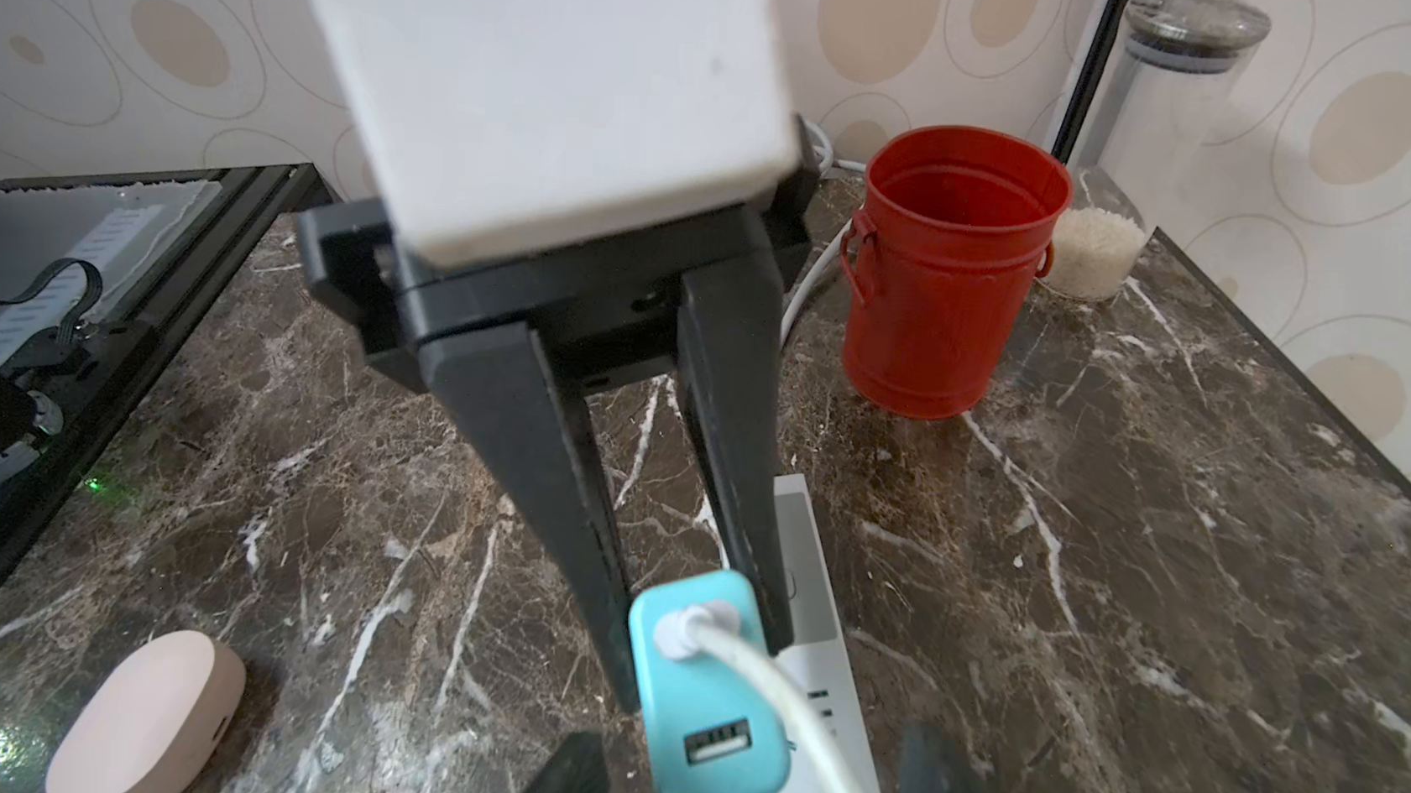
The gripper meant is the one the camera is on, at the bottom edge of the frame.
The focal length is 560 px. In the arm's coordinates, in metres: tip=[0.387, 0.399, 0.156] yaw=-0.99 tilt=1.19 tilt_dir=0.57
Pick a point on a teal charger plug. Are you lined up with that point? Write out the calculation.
Teal charger plug: at (717, 737)
Where the gripper would land if lowered straight down: (753, 771)
Gap right in the picture ≈ -0.006 m
Gap up in the picture ≈ 0.005 m
Picture right, in the arm's axes = (cos(yaw), sin(yaw)) = (cos(-0.99), sin(-0.99)) = (0.549, -0.836)
Picture up, in the arm's axes = (-sin(yaw), cos(yaw)) = (0.836, 0.549)
Move = gap right * picture right + gap up * picture up = -0.006 * (0.549, -0.836) + 0.005 * (0.836, 0.549) = (0.001, 0.008) m
Goal = tip + move = (0.387, 0.399) + (0.001, 0.008) = (0.388, 0.407) m
Length of the move = sqrt(0.001^2 + 0.008^2) = 0.008 m
Lined up (within 0.02 m)? 0.008 < 0.02, so yes
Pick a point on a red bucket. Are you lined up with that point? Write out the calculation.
Red bucket: at (969, 195)
Where the gripper would land if lowered straight down: (753, 771)
Gap right in the picture ≈ 0.119 m
Gap up in the picture ≈ 0.277 m
Picture right, in the arm's axes = (cos(yaw), sin(yaw)) = (cos(-0.99), sin(-0.99)) = (0.549, -0.836)
Picture up, in the arm's axes = (-sin(yaw), cos(yaw)) = (0.836, 0.549)
Move = gap right * picture right + gap up * picture up = 0.119 * (0.549, -0.836) + 0.277 * (0.836, 0.549) = (0.297, 0.053) m
Goal = tip + move = (0.387, 0.399) + (0.297, 0.053) = (0.684, 0.452) m
Length of the move = sqrt(0.297^2 + 0.053^2) = 0.302 m
Lined up (within 0.02 m)? 0.302 >= 0.02, so no
